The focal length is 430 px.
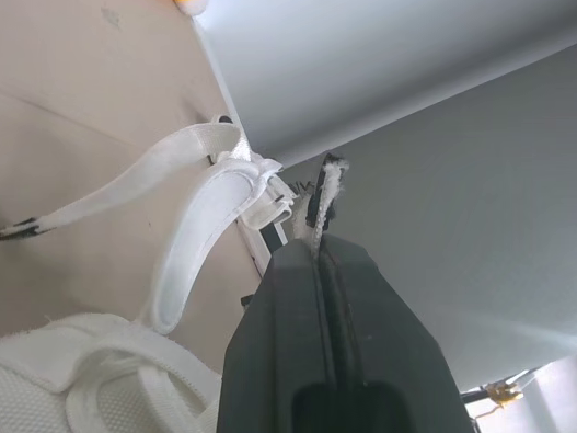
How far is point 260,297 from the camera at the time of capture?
2.82 inches

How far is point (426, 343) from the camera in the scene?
2.44 inches

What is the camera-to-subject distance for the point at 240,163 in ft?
0.55

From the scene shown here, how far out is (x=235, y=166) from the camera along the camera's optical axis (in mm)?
166

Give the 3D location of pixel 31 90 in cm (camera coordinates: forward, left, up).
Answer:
(25.5, 15.6, 7.6)

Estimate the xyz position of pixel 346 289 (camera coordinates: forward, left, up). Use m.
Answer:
(0.069, -0.009, -0.012)

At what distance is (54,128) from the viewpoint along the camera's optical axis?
10.19 inches

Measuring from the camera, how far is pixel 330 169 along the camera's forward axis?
0.09 meters

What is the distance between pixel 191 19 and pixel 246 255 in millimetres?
549

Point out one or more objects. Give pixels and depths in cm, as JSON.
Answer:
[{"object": "white strap", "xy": [326, 183], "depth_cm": 8.5}]

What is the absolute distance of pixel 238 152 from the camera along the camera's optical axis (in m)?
0.17

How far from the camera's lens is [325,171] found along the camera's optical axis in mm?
85
